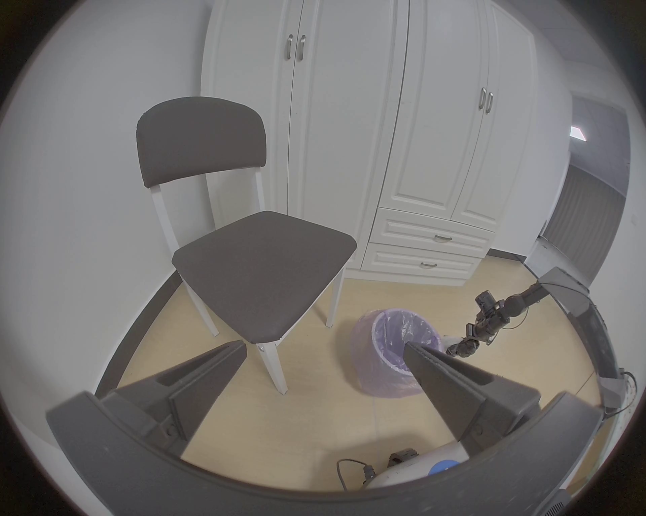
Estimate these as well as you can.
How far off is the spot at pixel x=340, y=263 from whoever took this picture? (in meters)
0.405 m
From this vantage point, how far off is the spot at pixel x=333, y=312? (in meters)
0.674 m
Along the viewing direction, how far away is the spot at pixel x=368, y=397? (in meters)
0.499 m
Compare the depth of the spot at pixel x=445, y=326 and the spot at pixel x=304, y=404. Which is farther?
the spot at pixel x=445, y=326
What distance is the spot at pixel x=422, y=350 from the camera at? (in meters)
0.075 m
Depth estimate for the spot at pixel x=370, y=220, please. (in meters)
0.782 m
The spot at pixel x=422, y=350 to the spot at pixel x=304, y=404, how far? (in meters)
0.601 m
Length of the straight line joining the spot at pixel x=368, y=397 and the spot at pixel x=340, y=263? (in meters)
0.501 m
